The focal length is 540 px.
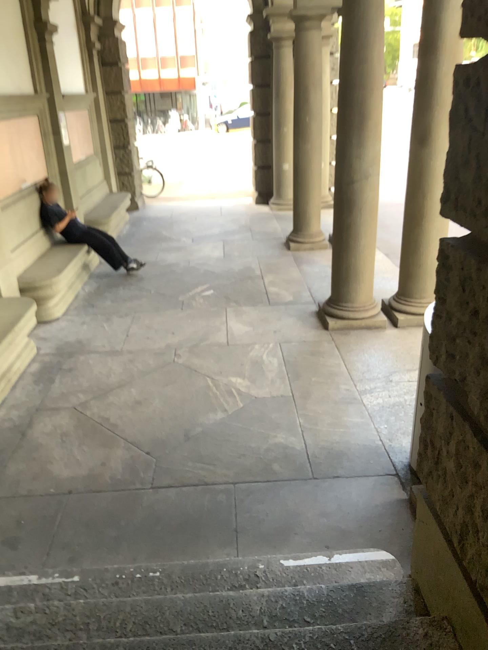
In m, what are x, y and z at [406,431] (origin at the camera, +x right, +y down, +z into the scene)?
(1.11, 0.77, 3.69)

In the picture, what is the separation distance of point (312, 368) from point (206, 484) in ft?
5.37

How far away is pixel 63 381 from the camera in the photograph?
14.9 ft

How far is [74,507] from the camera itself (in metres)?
3.15

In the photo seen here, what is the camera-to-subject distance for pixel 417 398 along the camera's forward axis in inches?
129

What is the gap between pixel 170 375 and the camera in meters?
4.55

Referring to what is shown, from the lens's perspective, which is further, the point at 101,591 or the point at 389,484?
the point at 389,484

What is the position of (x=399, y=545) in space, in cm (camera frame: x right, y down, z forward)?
(79, 115, 275)

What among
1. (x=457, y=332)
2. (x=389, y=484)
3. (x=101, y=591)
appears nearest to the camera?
(x=457, y=332)

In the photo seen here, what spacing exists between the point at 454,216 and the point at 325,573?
5.43 ft

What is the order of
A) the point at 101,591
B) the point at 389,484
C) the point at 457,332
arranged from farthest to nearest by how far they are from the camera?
1. the point at 389,484
2. the point at 101,591
3. the point at 457,332

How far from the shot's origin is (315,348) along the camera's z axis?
4.91 m

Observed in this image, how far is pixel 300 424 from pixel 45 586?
6.48 ft

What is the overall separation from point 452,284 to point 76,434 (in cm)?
294

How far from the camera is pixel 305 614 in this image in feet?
6.84

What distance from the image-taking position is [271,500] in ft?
10.3

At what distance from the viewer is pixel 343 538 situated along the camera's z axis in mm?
2822

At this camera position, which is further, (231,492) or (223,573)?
(231,492)

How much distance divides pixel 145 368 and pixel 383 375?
79.1 inches

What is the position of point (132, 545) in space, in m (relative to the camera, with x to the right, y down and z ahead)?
(-0.58, 1.19, 2.84)

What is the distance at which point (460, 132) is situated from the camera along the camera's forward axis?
1.56 m

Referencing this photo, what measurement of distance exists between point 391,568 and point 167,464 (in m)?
1.55
